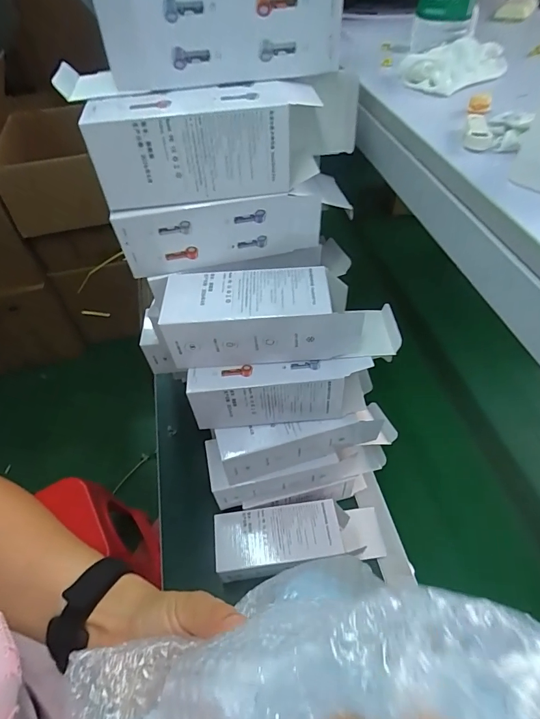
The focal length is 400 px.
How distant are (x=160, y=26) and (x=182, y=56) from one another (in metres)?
0.023

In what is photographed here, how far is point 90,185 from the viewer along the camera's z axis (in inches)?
50.01

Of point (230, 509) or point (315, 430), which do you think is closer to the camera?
point (315, 430)

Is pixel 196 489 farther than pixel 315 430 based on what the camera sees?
Yes

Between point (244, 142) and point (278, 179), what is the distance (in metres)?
0.046

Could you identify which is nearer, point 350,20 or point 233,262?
point 233,262

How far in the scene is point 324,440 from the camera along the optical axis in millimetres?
472

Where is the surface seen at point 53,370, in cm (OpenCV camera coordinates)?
(-89.2, 4.7, 163.6)

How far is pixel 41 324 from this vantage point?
1537mm

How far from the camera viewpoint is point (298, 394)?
0.420m

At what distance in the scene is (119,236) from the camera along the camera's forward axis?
1.205ft

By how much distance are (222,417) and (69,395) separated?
143.3cm

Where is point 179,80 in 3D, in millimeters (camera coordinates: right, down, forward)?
(-74, -230, 327)

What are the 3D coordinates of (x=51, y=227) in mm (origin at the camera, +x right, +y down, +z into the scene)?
(-734, -444, 1330)

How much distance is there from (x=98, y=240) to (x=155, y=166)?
4.098 ft

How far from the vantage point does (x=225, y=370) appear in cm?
41.9

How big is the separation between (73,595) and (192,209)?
12.54 inches

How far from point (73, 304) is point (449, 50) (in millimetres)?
1436

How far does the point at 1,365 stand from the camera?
157.6cm

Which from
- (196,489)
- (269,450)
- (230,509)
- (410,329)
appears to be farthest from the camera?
(410,329)

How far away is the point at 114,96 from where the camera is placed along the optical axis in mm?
325

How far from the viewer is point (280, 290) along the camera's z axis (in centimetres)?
38.8

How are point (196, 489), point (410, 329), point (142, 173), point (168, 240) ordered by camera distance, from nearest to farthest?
point (142, 173) < point (168, 240) < point (196, 489) < point (410, 329)
